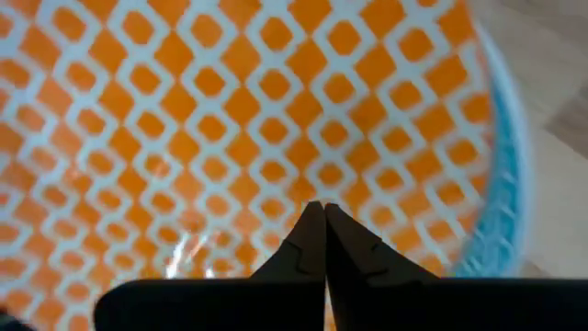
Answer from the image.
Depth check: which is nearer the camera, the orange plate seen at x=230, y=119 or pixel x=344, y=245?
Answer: Pixel x=344, y=245 is closest.
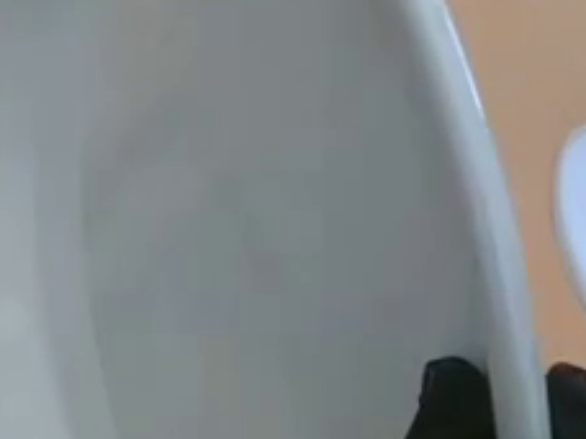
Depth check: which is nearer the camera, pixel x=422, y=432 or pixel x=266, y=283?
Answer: Pixel x=422, y=432 is closest.
